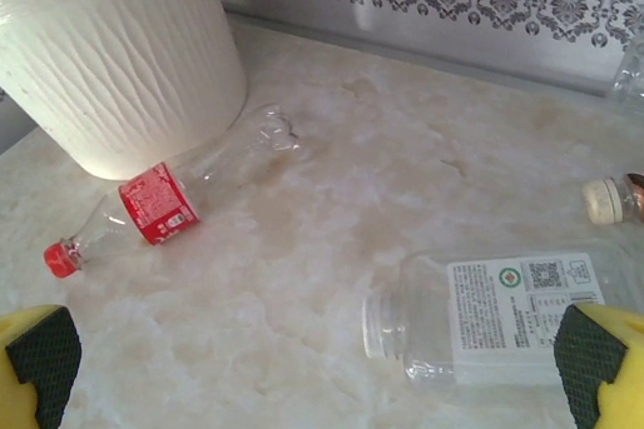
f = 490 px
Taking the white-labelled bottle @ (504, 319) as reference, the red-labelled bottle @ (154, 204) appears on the left side in the photo.
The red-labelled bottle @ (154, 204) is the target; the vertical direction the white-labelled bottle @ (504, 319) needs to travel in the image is up.
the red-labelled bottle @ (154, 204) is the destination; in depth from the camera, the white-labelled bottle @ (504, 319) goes farther
